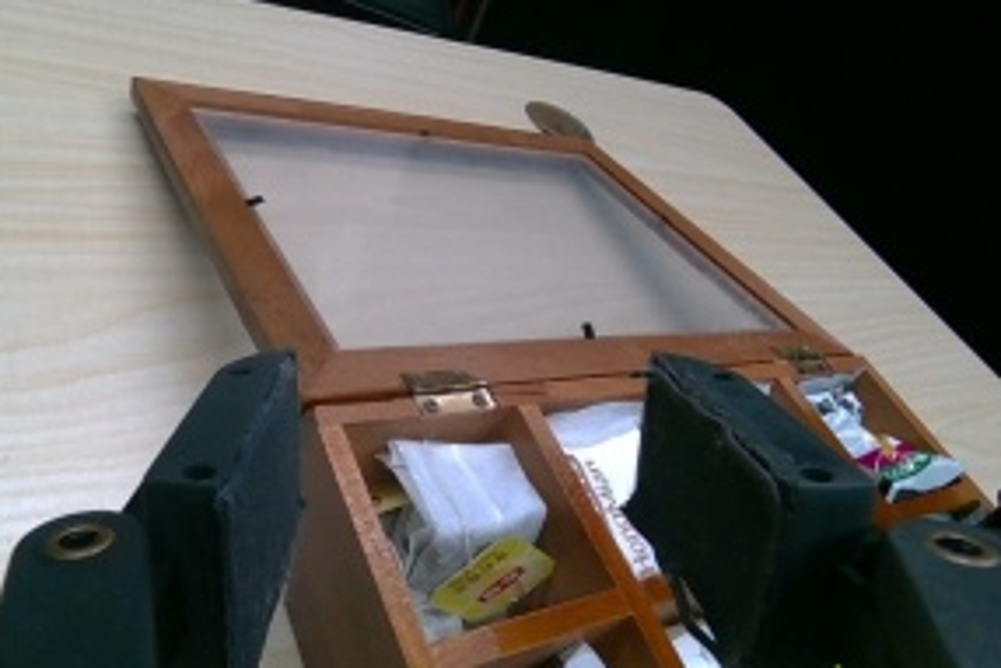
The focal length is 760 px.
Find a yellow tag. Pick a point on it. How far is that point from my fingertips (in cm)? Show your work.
Where the fingertips would meet: pixel (478, 417), depth ≈ 11.2 cm
Yellow tag: pixel (509, 568), depth ≈ 19.0 cm
Forward = object depth − fingertip depth = 19.0 − 11.2 = 7.8 cm
Right of the fingertips ≈ 1.5 cm
Down from the fingertips ≈ 4.2 cm
Straight-line distance = √(forward² + right² + down²) = √(7.8² + 1.5² + 4.2²) = 9.0 cm
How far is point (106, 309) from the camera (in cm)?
24.3
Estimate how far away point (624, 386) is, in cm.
23.9
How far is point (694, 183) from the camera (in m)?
0.510
